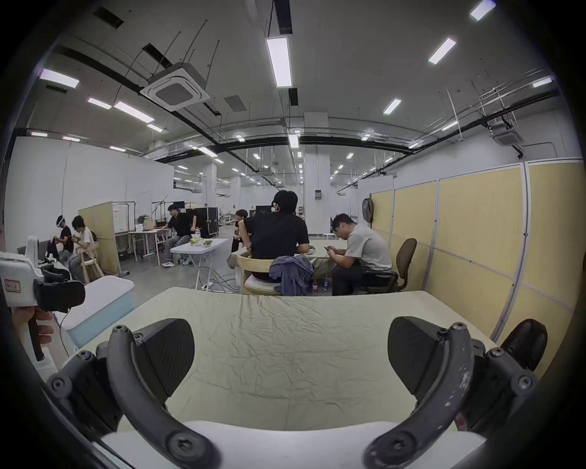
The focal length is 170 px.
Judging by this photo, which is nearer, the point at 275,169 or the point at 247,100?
the point at 247,100

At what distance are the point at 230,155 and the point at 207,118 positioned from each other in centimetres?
197.1

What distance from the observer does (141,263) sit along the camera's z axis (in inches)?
118.42

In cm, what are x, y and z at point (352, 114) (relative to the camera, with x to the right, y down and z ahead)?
(244.4, -499.1, 576.8)

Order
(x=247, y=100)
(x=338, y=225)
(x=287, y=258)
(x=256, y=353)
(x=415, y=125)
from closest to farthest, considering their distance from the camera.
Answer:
1. (x=256, y=353)
2. (x=287, y=258)
3. (x=338, y=225)
4. (x=247, y=100)
5. (x=415, y=125)

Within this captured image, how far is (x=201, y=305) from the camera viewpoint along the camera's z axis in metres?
0.93

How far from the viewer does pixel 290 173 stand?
7.19m

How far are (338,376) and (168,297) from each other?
3.753ft

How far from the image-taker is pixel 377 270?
1.36 meters

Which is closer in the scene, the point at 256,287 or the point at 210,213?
the point at 256,287

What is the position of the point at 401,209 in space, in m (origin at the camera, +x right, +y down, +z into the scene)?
(1.443, -0.345, 2.013)

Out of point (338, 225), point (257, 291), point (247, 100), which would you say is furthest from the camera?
point (247, 100)

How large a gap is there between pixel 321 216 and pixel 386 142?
4.20 m

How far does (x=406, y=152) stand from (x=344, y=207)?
3626 mm

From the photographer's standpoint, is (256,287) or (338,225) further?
(338,225)

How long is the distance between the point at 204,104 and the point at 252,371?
7.47 meters

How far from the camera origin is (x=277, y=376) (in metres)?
0.48

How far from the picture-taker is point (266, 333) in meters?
0.73

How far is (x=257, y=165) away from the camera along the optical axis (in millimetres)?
7475

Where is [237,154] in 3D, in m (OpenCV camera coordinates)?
(-2.490, -3.609, 7.020)

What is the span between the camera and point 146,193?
12.600 feet

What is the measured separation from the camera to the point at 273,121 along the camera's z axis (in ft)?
18.85

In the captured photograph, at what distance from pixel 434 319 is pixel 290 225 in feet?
4.02
